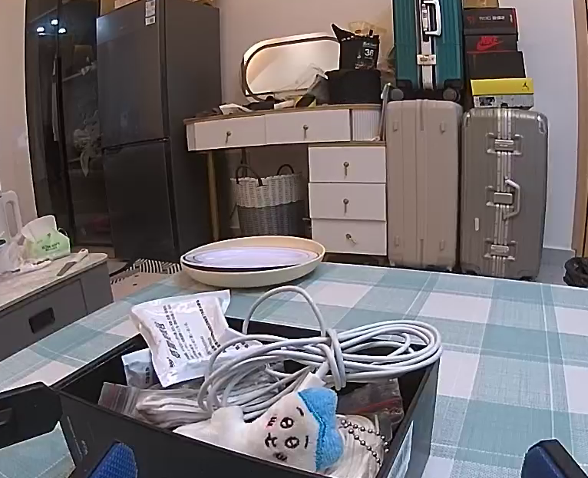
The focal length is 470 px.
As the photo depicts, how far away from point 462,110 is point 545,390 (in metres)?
1.721

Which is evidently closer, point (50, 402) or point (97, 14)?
point (50, 402)

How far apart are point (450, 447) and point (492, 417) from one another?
49mm

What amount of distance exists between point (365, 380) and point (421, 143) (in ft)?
5.681

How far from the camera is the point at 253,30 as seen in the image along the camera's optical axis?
2507mm

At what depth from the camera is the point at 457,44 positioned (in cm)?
174.7

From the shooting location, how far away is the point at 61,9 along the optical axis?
8.379 feet

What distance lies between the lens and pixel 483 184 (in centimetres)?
173.9

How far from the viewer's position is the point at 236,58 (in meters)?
2.592

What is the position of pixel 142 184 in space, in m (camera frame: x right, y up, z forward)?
(-0.806, 0.307, 2.424)

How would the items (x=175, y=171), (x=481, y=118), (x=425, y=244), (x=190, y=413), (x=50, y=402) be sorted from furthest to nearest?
(x=175, y=171) → (x=425, y=244) → (x=481, y=118) → (x=190, y=413) → (x=50, y=402)

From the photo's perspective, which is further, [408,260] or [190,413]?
[408,260]

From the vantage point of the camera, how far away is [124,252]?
2608mm

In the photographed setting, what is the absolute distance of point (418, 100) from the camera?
1.801 metres

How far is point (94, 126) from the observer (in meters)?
2.603

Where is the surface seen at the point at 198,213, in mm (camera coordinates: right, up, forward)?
(-508, 142, 2487)

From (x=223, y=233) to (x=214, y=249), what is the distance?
6.122ft

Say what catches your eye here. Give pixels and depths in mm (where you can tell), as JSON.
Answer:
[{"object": "white printed pouch", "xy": [177, 335], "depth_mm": 254}, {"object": "cream plate", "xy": [254, 258]}, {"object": "blue cap", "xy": [322, 411], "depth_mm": 189}, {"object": "teal checked tablecloth", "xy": [576, 366], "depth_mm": 341}]
